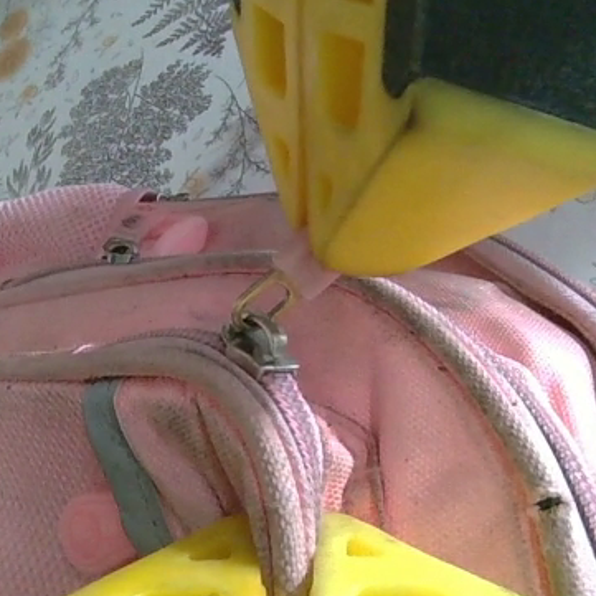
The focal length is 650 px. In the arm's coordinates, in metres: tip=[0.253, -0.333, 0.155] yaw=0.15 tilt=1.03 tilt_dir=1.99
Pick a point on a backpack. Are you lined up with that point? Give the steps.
Backpack: pixel (50, 392)
Going straight down, the gripper lands at: (290, 553)
Offset right in the picture ≈ -0.043 m
Offset up in the picture ≈ 0.030 m
Picture right, in the arm's axes = (cos(yaw), sin(yaw)) = (cos(0.15), sin(0.15)) = (0.989, 0.149)
Picture up, in the arm's axes = (-sin(yaw), cos(yaw)) = (-0.149, 0.989)
Move = offset right × picture right + offset up × picture up = -0.043 × (0.989, 0.149) + 0.030 × (-0.149, 0.989) = (-0.047, 0.023) m
Goal = tip + move = (0.253, -0.333) + (-0.047, 0.023) = (0.206, -0.310) m
Length of the move = √((-0.047)² + 0.023²) = 0.052 m
Lined up (within 0.02 m)? 0.052 ≥ 0.02, so no
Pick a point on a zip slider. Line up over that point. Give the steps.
Zip slider: pixel (256, 340)
Going straight down, the gripper lands at: (290, 553)
Offset right in the picture ≈ 0.002 m
Offset up in the picture ≈ 0.027 m
Picture right, in the arm's axes = (cos(yaw), sin(yaw)) = (cos(0.15), sin(0.15)) = (0.989, 0.149)
Picture up, in the arm's axes = (-sin(yaw), cos(yaw)) = (-0.149, 0.989)
Move = offset right × picture right + offset up × picture up = 0.002 × (0.989, 0.149) + 0.027 × (-0.149, 0.989) = (-0.002, 0.027) m
Goal = tip + move = (0.253, -0.333) + (-0.002, 0.027) = (0.251, -0.306) m
Length of the move = √((-0.002)² + 0.027²) = 0.027 m
Lined up to begin with (within 0.02 m)? 0.027 ≥ 0.02, so no
